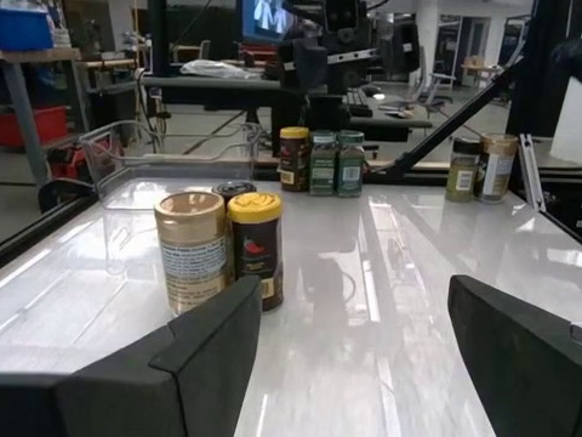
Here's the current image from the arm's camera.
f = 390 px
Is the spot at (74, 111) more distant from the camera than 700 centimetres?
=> No.
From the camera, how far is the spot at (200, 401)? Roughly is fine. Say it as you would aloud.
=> Seven centimetres.
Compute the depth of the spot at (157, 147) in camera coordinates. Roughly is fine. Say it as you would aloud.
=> Ninety-one centimetres.
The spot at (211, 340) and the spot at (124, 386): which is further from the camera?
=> The spot at (211, 340).
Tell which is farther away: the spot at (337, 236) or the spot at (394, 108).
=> The spot at (394, 108).
